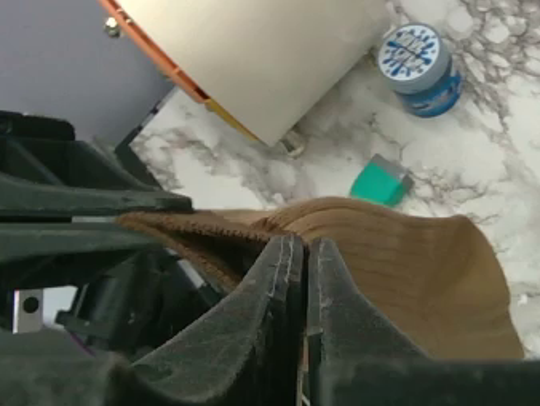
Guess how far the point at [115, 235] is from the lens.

Approximately 17.4 centimetres

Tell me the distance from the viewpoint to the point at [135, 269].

Approximately 54.9 centimetres

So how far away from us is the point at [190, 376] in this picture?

Approximately 7.3 centimetres

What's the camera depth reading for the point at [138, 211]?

Approximately 17.6 centimetres

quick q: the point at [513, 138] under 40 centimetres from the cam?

No

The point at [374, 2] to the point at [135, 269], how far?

Approximately 30.8 centimetres

